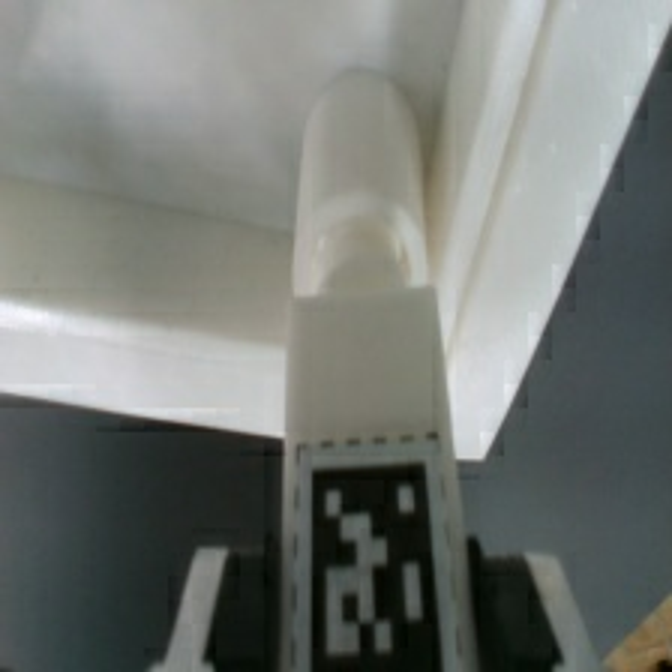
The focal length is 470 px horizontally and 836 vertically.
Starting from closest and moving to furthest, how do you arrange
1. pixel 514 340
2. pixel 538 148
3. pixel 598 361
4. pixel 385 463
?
pixel 385 463 < pixel 538 148 < pixel 514 340 < pixel 598 361

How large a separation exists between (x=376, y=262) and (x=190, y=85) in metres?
0.061

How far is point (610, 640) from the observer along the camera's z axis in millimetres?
300

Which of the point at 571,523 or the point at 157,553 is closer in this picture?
the point at 571,523

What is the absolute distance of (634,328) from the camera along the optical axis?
16.5 cm

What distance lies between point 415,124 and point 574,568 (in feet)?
0.645

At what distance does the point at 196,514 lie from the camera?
0.239 metres

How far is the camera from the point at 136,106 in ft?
0.417

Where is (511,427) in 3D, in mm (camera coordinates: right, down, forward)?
(70, 22, 194)

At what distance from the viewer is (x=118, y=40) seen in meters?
0.118

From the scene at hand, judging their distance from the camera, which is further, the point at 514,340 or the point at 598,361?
the point at 598,361

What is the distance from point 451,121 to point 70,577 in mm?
274

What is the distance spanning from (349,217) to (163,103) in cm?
5.8

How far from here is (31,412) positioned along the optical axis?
0.200 meters

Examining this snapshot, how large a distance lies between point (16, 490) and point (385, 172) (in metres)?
0.221

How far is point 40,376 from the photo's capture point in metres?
0.140

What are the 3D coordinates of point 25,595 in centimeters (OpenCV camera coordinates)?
(-19.8, 9.4, 29.7)

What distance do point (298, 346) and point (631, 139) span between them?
0.340 ft

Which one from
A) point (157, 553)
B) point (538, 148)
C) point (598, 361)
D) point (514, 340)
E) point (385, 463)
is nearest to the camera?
point (385, 463)

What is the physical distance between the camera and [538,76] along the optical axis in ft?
0.291

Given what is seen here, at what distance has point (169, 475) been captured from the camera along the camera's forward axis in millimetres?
222

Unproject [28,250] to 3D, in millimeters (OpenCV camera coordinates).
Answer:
(-86, -12, 131)
